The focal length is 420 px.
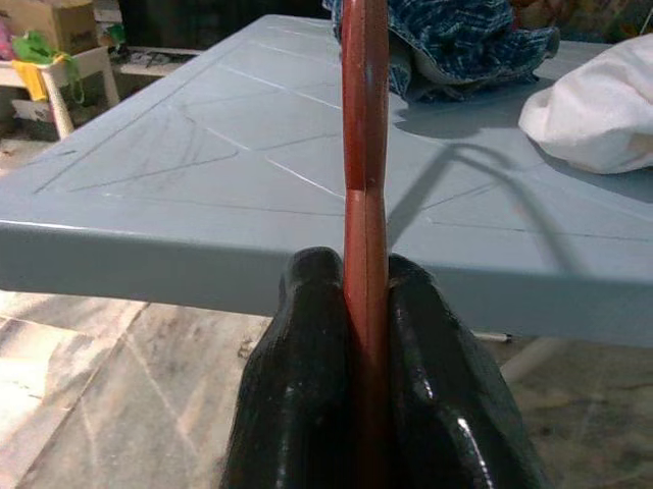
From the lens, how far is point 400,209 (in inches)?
9.48

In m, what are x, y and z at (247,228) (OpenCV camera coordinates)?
(-0.044, -0.008, 0.221)

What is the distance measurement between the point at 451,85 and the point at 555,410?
2.713ft

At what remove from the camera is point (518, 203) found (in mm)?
255

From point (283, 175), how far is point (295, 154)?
0.03 meters

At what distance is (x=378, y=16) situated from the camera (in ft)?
0.29

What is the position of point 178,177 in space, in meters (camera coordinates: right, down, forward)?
(-0.095, -0.041, 0.260)

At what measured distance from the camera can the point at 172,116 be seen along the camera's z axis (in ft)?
1.12

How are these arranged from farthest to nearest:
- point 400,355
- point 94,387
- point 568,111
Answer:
point 94,387, point 568,111, point 400,355

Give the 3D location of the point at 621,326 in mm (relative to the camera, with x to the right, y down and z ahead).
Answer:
(150, 43, 212)

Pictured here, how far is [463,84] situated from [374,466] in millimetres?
413

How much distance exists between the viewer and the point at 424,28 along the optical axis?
35.6 centimetres

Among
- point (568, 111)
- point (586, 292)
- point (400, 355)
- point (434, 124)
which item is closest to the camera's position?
point (400, 355)

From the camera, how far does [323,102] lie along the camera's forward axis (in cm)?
39.0

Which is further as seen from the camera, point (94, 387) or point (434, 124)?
point (94, 387)

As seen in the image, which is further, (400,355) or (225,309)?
(225,309)

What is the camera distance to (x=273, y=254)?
0.21m

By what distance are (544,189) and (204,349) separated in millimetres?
892

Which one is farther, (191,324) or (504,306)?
(191,324)

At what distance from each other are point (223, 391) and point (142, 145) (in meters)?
0.74

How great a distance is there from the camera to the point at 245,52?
0.55m

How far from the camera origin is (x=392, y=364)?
2.55 inches

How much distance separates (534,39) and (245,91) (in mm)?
298
